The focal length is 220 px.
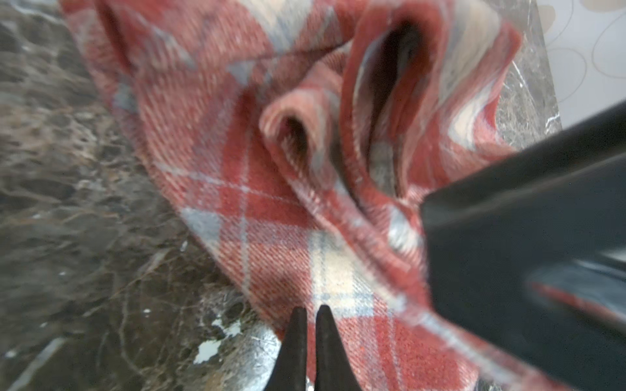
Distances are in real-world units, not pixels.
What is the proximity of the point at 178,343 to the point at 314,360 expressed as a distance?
5.8cm

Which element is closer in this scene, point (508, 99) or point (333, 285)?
point (333, 285)

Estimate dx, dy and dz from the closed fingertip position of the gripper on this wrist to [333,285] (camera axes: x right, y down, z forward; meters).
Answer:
(0.012, -0.010, 0.011)

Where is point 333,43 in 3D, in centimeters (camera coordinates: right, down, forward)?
(1.1, -7.3, 11.3)

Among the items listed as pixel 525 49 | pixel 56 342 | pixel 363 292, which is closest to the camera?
pixel 56 342

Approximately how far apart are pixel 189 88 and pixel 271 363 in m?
0.121

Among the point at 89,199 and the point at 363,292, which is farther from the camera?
the point at 363,292

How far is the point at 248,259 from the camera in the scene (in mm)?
89

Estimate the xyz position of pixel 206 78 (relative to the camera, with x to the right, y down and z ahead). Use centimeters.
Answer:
(-3.8, -4.0, 7.9)

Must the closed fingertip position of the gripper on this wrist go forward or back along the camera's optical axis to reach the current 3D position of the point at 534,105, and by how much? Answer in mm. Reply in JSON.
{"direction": "forward", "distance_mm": 243}

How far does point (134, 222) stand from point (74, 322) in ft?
0.119

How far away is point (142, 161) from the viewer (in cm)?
9.1

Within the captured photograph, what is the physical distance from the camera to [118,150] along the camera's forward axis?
8.9cm

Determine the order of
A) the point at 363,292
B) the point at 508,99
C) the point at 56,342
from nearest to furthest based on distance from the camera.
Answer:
the point at 56,342, the point at 363,292, the point at 508,99

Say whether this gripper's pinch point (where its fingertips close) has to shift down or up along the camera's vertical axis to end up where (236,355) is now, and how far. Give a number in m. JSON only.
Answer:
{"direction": "down", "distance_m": 0.018}

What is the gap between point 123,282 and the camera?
0.281ft

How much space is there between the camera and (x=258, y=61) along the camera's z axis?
0.296ft

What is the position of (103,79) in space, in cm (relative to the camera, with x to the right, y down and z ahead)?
(-7.8, -4.1, 8.3)

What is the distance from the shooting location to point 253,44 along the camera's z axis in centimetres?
8.7

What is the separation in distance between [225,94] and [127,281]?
7.8cm

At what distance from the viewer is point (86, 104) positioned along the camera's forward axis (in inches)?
3.36

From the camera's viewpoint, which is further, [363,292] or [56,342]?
[363,292]

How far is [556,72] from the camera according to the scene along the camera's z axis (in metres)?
0.442

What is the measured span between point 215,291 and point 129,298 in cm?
3.1

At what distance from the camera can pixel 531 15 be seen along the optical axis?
1.225 ft

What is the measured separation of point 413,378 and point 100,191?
6.97 inches

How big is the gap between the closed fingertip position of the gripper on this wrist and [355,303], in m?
0.029
